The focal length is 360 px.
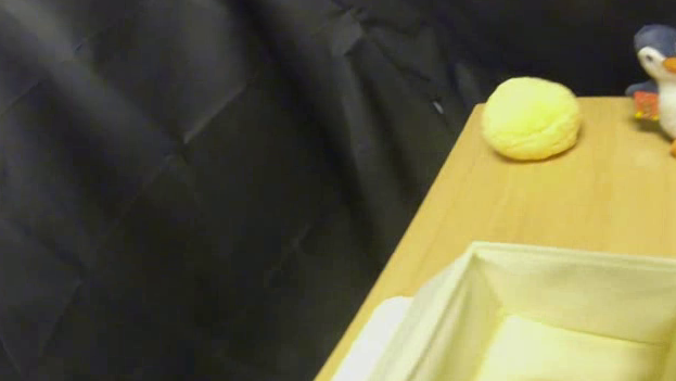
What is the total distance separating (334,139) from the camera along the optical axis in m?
0.937

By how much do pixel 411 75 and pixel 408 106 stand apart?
0.330 ft

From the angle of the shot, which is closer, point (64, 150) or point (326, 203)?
point (64, 150)

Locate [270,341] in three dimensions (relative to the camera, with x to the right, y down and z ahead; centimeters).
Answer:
(-17.0, 41.9, 79.0)

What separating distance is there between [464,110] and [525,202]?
0.559m

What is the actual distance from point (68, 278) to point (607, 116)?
102.7cm

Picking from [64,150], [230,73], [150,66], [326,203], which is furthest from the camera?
[326,203]

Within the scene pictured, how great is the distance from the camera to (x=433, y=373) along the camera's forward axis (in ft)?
0.746

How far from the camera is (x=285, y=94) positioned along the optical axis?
0.856 meters

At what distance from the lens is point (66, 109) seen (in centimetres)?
54.7

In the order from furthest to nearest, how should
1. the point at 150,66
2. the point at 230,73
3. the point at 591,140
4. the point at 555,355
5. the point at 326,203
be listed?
the point at 326,203
the point at 230,73
the point at 150,66
the point at 591,140
the point at 555,355

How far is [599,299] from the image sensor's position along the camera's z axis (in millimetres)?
214

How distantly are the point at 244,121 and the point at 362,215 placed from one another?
43.1cm

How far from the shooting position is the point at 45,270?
49.1 centimetres

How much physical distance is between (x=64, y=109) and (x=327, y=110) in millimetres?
628

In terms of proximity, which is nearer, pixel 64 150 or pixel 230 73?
pixel 64 150

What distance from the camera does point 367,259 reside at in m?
0.980

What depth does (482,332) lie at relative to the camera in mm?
284

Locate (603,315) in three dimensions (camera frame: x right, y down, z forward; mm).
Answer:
(229, 108, 223)

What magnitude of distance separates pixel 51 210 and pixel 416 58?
924 mm

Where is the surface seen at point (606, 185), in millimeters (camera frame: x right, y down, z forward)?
(365, -31, 392)

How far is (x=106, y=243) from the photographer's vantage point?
1.911ft
